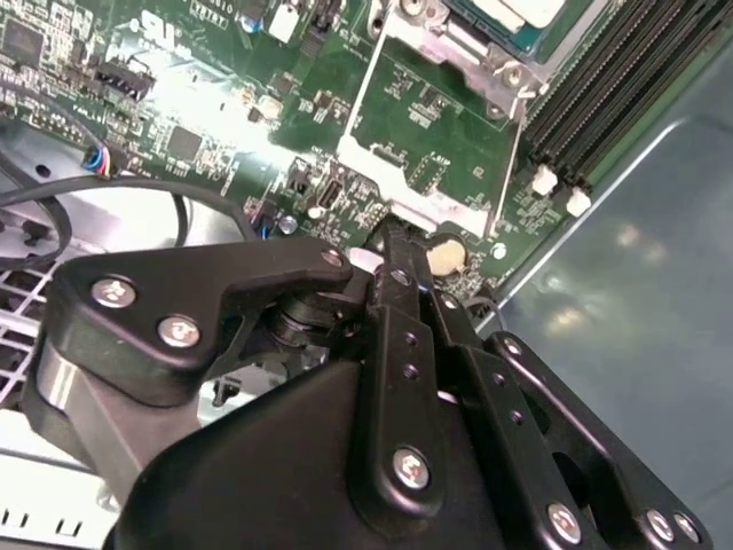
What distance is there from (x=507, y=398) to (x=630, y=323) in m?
0.104

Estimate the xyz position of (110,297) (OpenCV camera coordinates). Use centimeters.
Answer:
(-3.8, 0.4, 6.8)

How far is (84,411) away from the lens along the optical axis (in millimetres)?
67

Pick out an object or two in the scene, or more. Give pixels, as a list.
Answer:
- cpu cover (426, 206)

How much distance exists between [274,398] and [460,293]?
0.174 meters

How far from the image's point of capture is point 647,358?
0.156m

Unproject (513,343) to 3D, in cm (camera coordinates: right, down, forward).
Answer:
(4.0, 1.9, 12.1)

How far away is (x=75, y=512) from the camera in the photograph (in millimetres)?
175

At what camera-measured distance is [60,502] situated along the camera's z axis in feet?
0.557

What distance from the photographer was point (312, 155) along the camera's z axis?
18.5 cm

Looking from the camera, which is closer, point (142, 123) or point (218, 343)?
point (218, 343)

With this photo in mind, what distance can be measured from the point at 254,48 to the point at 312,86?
2.4 centimetres

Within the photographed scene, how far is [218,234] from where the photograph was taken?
8.56 inches

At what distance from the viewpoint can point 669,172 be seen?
17.7 cm

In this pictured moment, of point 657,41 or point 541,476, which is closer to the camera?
point 541,476

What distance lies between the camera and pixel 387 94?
173 mm

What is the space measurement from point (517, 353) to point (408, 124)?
105mm

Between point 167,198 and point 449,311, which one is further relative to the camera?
point 167,198
